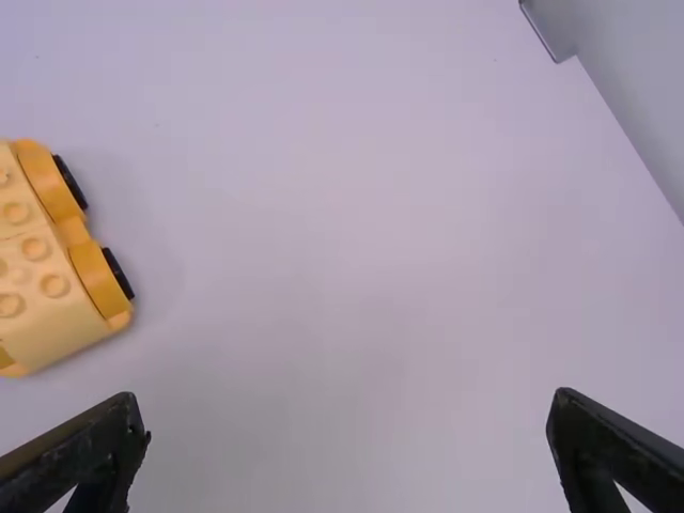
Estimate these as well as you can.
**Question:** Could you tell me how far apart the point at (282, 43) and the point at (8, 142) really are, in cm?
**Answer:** ~16.0 cm

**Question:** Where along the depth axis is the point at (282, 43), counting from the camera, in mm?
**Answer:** Its depth is about 260 mm.

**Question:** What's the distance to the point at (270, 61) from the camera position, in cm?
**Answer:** That's 25.5 cm.

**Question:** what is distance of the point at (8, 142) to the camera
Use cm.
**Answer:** About 17.1 cm.

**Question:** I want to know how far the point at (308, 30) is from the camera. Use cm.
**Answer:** The point at (308, 30) sits about 26.9 cm away.

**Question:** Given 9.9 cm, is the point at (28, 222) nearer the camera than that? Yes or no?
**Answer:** No

